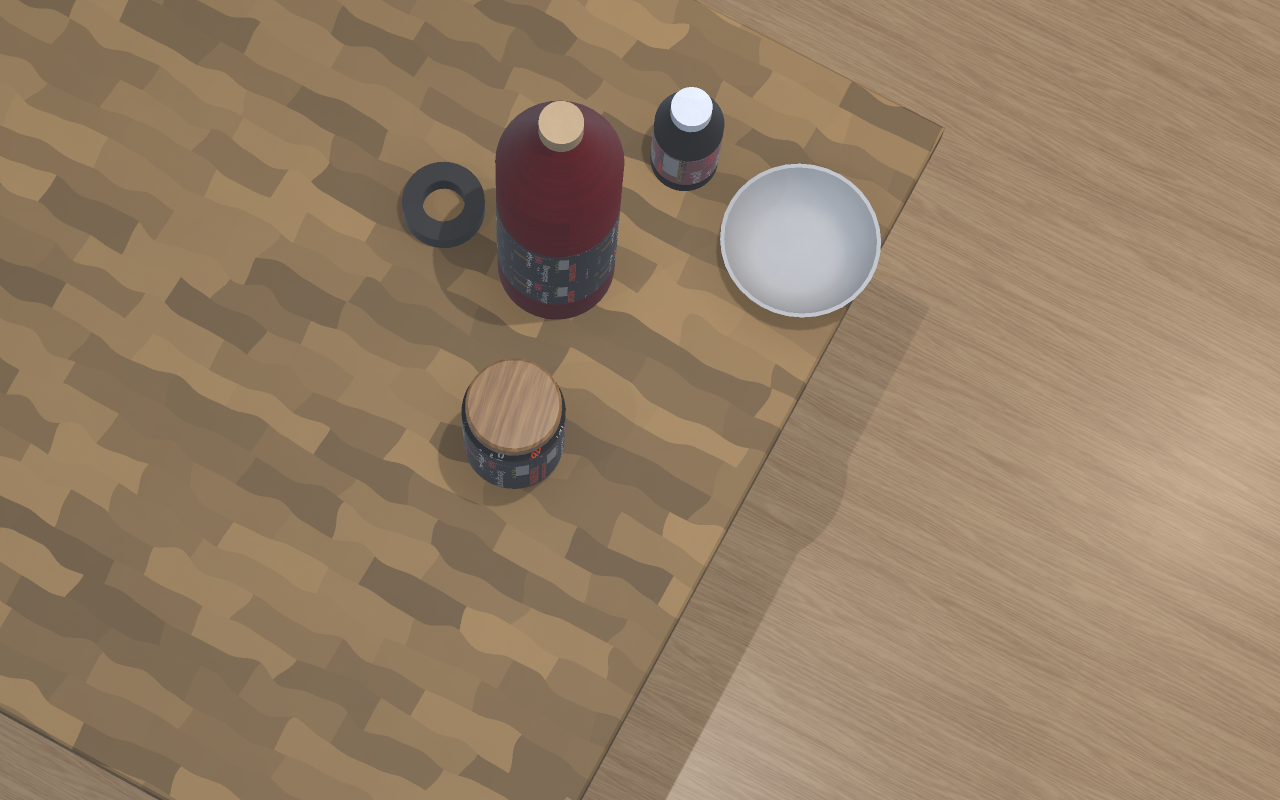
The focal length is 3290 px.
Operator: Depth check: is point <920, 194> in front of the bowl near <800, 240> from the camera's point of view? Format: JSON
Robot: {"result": false}
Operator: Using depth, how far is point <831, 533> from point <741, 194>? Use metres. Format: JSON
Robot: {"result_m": 0.80}
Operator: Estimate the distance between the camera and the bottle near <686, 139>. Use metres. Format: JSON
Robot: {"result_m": 2.40}
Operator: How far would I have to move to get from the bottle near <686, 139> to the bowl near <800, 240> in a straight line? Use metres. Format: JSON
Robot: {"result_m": 0.14}
